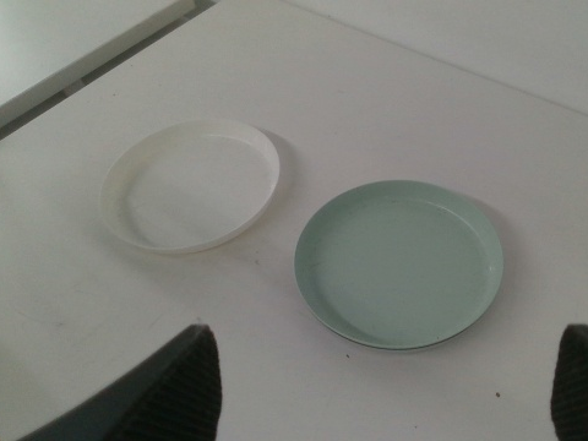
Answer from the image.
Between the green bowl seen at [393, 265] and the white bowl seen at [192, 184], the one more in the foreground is the green bowl.
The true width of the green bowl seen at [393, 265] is 18.8 cm.
